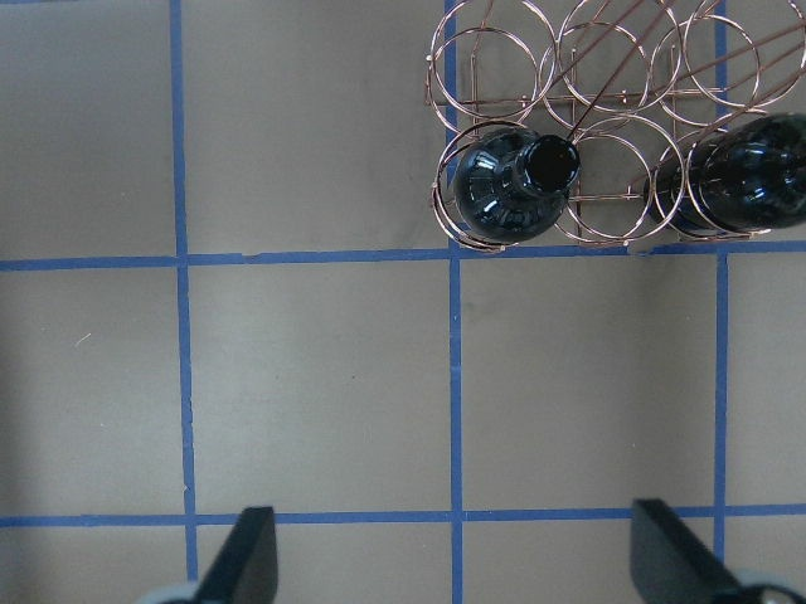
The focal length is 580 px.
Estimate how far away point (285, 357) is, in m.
0.526
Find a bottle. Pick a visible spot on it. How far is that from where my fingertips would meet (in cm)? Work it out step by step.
Where the fingertips would meet: pixel (450, 516), depth ≈ 16.0 cm
Bottle: pixel (499, 194), depth ≈ 33.5 cm
Forward = object depth - fingertip depth = 33.5 - 16.0 = 17.5 cm
Right of the fingertips ≈ 4.0 cm
Down from the fingertips ≈ -12.0 cm
Straight-line distance = √(forward² + right² + down²) = √(17.5² + 4.0² + (-12.0)²) = 21.6 cm
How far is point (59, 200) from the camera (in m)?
0.522
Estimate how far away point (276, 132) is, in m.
0.516
